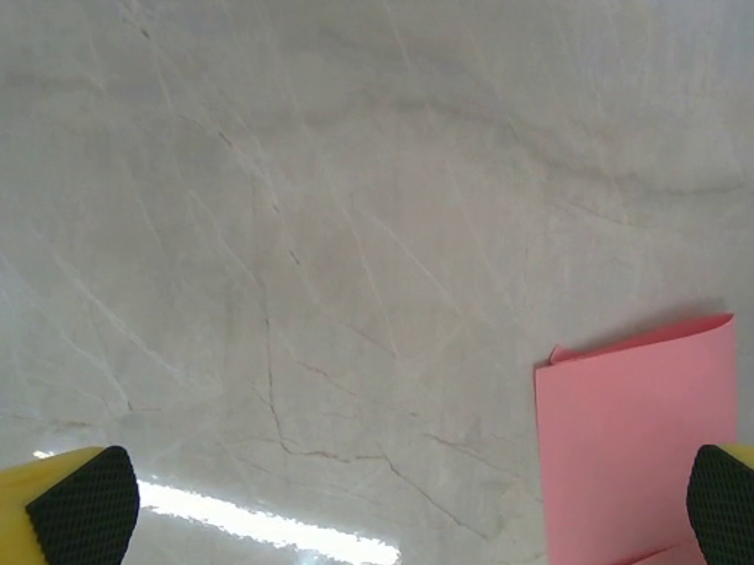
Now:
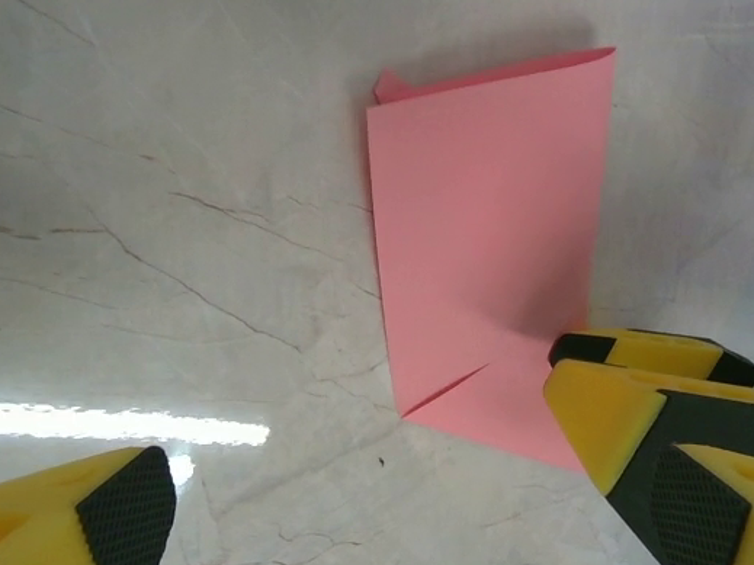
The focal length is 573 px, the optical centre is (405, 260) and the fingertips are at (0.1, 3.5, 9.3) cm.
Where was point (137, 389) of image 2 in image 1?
[383, 558]
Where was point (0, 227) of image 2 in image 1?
[333, 455]
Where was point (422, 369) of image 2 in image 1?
[571, 559]
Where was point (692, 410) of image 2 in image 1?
out of view
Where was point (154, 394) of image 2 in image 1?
[392, 562]
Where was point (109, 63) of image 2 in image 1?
[401, 364]
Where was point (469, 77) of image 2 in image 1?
[621, 346]
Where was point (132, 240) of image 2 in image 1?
[397, 463]
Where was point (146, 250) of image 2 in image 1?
[403, 469]
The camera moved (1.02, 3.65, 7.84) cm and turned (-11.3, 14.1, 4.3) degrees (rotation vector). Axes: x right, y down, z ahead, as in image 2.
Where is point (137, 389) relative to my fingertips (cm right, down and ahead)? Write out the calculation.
Same point in image 1: (383, 558)
Lens distortion: small
Corrected for the turn = (383, 558) rotated by (11.3, -14.1, -4.3) degrees = (263, 439)
Parallax in x = 263 - 137 = 126 px
Pixels from centre = 263 - 405 = -142 px
Depth = (focal length × move right - pixels from centre × move ahead) / parallax = (573 × 1.02 - (-142) × 7.84) / 126 = (584.46 - (-1113.28)) / 126 = 1697.74 / 126 = 13.5 cm
Right of the camera = (x - centre x) × depth / focal length = (137 - 405) × 13.5 / 573 = -6.3 cm
Down from the camera = (y - centre y) × depth / focal length = (389 - 260) × 13.5 / 573 = 3.0 cm
Offset = (right, down, depth) - fingertips = (-6.3, 3.0, 13.5) - (0.1, 3.5, 9.3) = (-6.4, -0.5, 4.2) cm
Between the fingers? no
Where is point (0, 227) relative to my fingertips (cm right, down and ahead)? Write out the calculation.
Same point in image 1: (333, 455)
Lens distortion: small
Corrected for the turn = (333, 455) rotated by (11.3, -14.1, -4.3) degrees = (200, 353)
Parallax in x = 200 - 0 = 200 px
Pixels from centre = 200 - 405 = -205 px
Depth = (focal length × move right - pixels from centre × move ahead) / parallax = (573 × 1.02 - (-205) × 7.84) / 200 = (584.46 - (-1607.2)) / 200 = 2191.66 / 200 = 11.0 cm
Right of the camera = (x - centre x) × depth / focal length = (0 - 405) × 11.0 / 573 = -7.8 cm
Down from the camera = (y - centre y) × depth / focal length = (227 - 260) × 11.0 / 573 = -0.6 cm
Offset = (right, down, depth) - fingertips = (-7.8, -0.6, 11.0) - (0.1, 3.5, 9.3) = (-7.9, -4.1, 1.7) cm
Between the fingers? no
